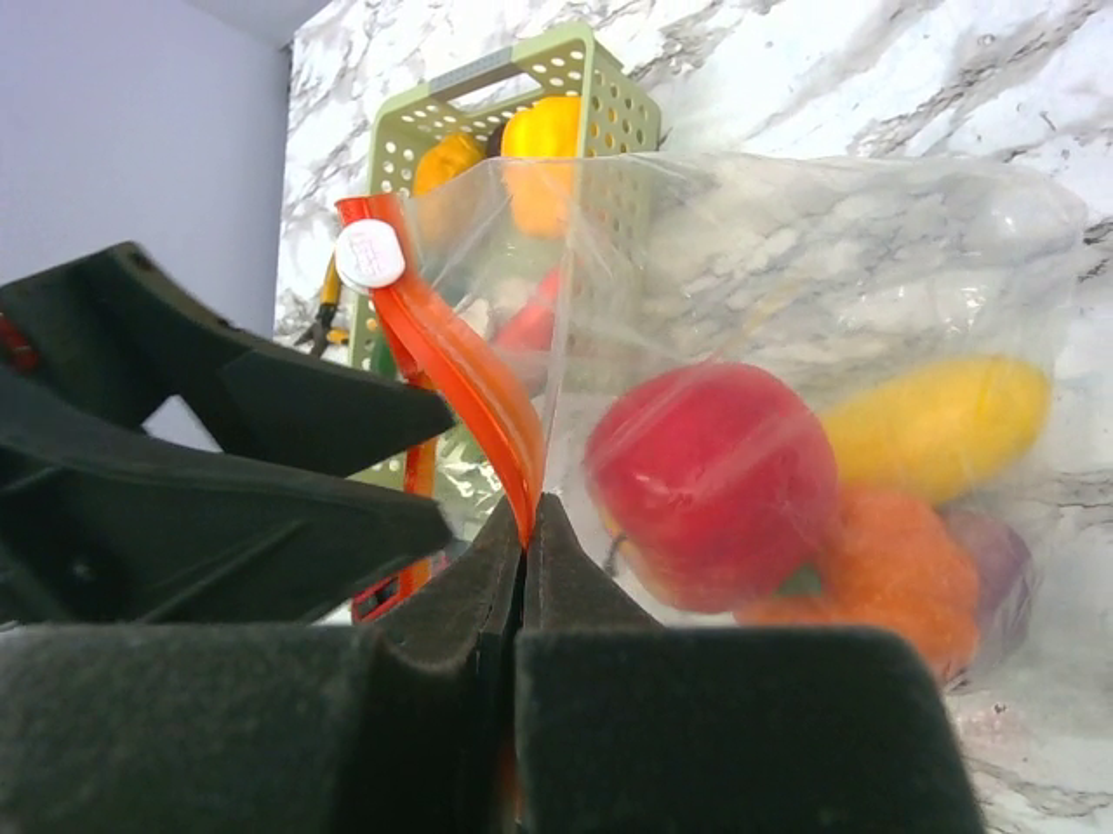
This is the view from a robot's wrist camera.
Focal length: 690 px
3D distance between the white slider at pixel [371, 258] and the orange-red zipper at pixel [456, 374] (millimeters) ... 34
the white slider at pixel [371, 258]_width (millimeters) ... 14
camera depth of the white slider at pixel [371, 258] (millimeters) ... 142
